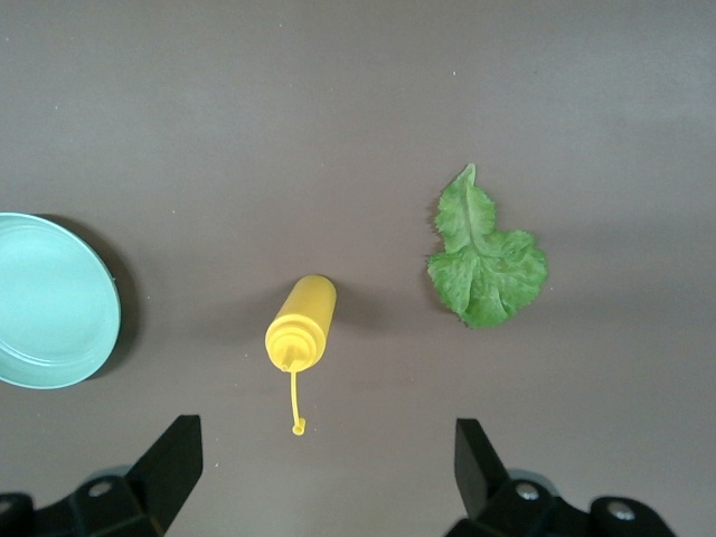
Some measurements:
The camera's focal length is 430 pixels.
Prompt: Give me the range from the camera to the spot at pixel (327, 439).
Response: 0.524 meters.

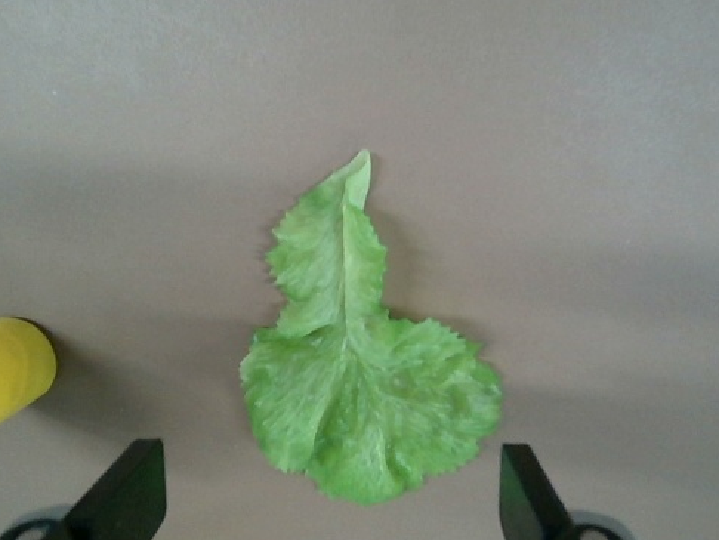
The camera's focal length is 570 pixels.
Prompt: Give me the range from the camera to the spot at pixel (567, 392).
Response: 0.279 meters.

